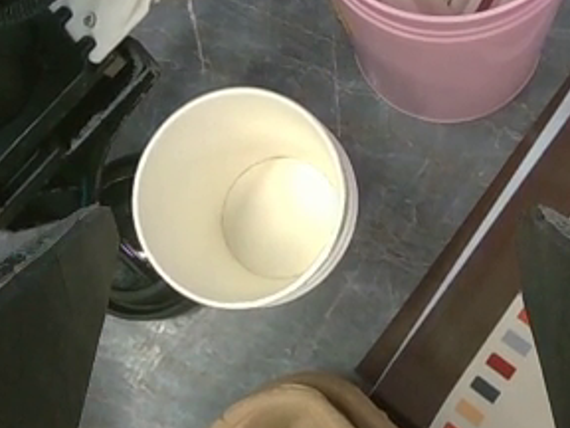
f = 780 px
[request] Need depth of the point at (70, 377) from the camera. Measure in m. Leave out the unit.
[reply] 0.130
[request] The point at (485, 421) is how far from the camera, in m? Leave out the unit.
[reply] 0.394
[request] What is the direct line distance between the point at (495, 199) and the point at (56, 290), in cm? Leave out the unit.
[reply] 32.1
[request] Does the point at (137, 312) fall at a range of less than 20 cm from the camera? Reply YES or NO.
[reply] NO
